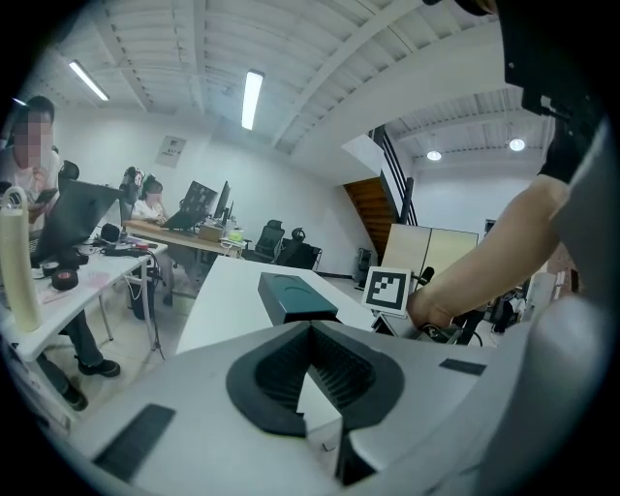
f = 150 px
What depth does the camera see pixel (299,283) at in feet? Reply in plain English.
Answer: Its depth is about 1.8 ft.
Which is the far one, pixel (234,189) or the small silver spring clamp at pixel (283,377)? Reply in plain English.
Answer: The camera can't see the small silver spring clamp from here.
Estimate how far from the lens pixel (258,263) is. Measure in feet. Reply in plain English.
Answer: Somewhere near 3.1 ft.
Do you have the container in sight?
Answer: yes
